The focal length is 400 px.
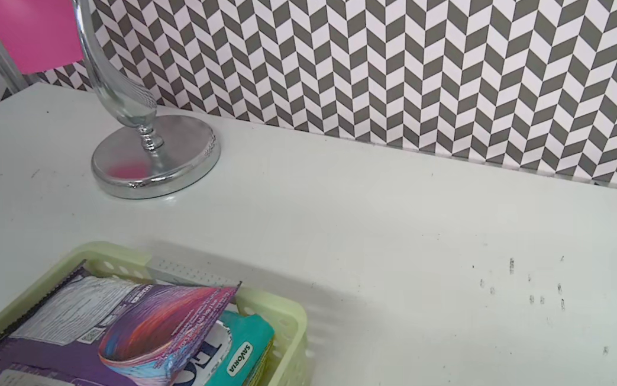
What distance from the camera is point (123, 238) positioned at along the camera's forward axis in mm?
508

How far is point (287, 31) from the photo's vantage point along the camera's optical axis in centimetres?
54.7

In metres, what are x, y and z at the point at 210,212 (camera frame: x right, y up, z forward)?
(-0.113, -0.024, 0.523)

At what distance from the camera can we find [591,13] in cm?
38.9

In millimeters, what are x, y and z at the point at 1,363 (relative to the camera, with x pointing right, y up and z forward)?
(-205, -110, 321)

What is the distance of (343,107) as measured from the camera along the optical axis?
1.897 ft

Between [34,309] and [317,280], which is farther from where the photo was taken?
[317,280]

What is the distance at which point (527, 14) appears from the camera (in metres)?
0.416

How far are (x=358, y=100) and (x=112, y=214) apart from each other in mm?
340

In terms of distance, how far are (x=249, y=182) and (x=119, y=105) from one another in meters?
0.167

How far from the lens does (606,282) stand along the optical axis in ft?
1.225

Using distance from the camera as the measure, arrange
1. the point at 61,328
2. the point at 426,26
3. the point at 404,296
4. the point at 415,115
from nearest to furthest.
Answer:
the point at 61,328, the point at 404,296, the point at 426,26, the point at 415,115

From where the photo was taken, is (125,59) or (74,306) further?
(125,59)

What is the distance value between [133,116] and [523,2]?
47.4 cm

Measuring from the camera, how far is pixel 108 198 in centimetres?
56.5

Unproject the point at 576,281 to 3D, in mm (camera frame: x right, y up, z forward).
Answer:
(290, -89, 378)

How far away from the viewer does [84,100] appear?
753 millimetres

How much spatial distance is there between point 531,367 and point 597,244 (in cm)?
19.0

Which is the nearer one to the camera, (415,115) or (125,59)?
(415,115)

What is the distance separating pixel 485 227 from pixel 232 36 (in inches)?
16.38

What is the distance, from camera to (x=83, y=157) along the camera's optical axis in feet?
2.071

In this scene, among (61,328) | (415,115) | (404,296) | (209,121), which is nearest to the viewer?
(61,328)

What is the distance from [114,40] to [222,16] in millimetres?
195
